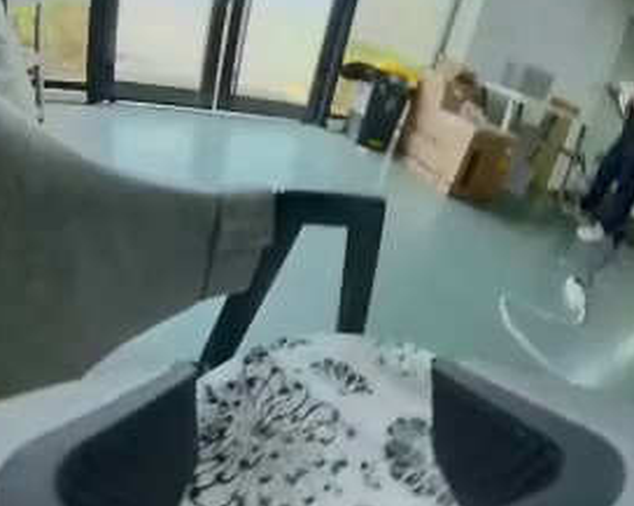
<question>Which is closer: the point at (x=299, y=311), the point at (x=490, y=229)?</question>
<answer>point at (x=299, y=311)</answer>
<question>Which is closer: the point at (x=562, y=215), the point at (x=264, y=332)?</question>
<answer>point at (x=264, y=332)</answer>
<question>Which is closer: the point at (x=453, y=162), the point at (x=607, y=3)?</question>
<answer>point at (x=453, y=162)</answer>
